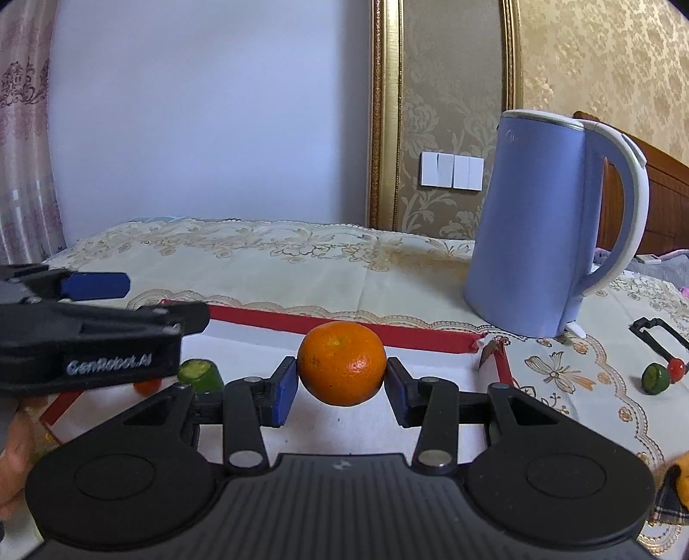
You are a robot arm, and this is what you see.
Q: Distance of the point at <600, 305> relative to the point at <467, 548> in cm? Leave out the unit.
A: 47.4
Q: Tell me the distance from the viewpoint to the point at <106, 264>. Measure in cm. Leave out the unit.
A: 45.8
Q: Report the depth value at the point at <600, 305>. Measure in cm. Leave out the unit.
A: 35.0
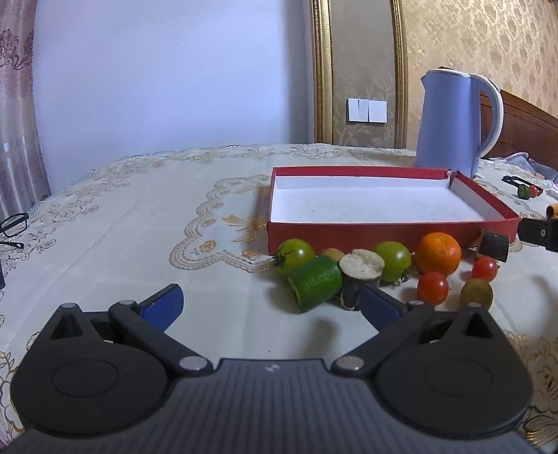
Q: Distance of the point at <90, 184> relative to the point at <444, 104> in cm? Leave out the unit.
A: 77.8
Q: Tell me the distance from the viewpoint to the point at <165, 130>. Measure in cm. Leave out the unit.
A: 92.1
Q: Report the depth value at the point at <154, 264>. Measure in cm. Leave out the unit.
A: 23.5
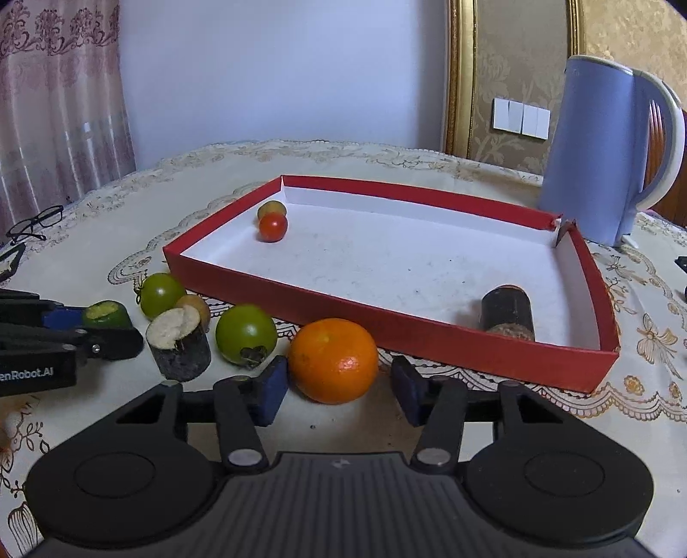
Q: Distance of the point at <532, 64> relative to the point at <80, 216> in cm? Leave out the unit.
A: 108.8
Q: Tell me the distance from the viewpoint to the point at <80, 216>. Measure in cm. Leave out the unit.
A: 40.8
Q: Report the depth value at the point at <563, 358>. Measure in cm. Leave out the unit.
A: 13.2
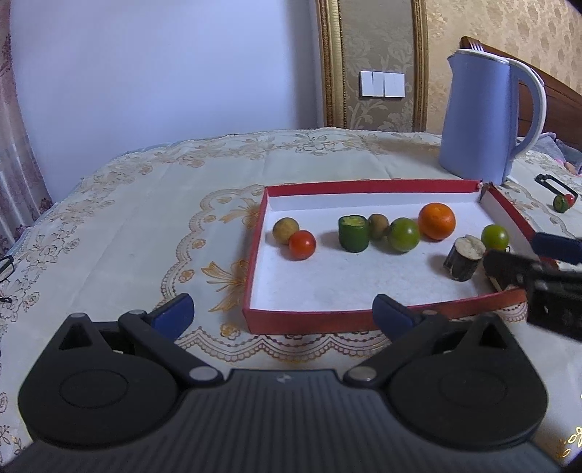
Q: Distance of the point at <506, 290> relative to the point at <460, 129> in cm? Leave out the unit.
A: 32.3
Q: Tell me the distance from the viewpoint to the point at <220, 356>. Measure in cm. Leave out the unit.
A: 18.4
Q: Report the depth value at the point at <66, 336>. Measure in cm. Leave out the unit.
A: 6.6
